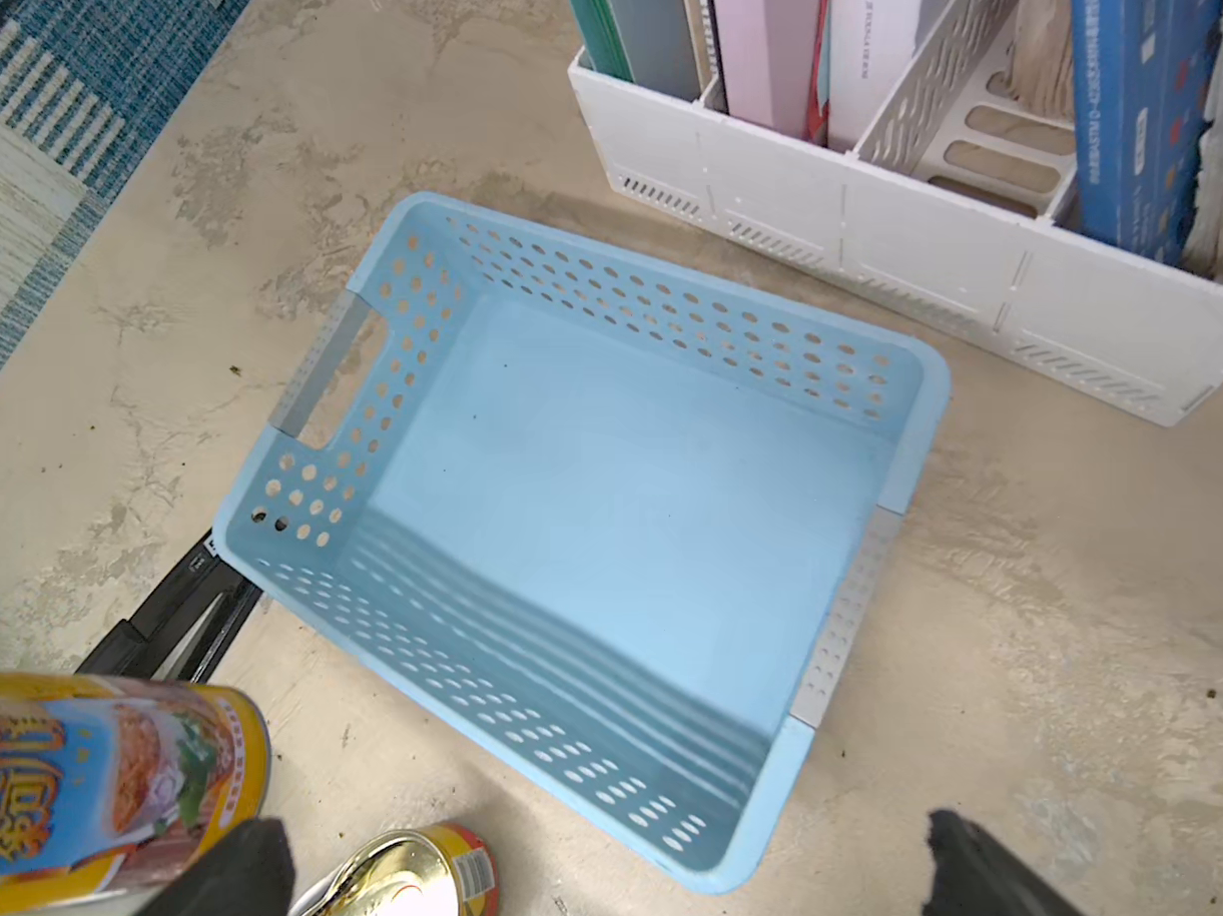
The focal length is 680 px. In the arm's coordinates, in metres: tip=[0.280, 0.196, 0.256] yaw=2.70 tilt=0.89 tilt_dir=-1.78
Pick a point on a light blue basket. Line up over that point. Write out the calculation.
Light blue basket: pixel (585, 526)
Spot straight below the gripper: (730, 818)
Error right in the picture ≈ -0.080 m
Error up in the picture ≈ 0.135 m
Picture right, in the arm's axes = (cos(yaw), sin(yaw)) = (cos(2.70), sin(2.70)) = (-0.904, 0.427)
Picture up, in the arm's axes = (-sin(yaw), cos(yaw)) = (-0.427, -0.904)
Move = error right × picture right + error up × picture up = -0.080 × (-0.904, 0.427) + 0.135 × (-0.427, -0.904) = (0.015, -0.156) m
Goal = tip + move = (0.280, 0.196) + (0.015, -0.156) = (0.295, 0.040) m
Distance to move = √(0.015² + (-0.156)²) = 0.157 m
Lined up before moving (within 0.02 m)? 0.157 ≥ 0.02, so no
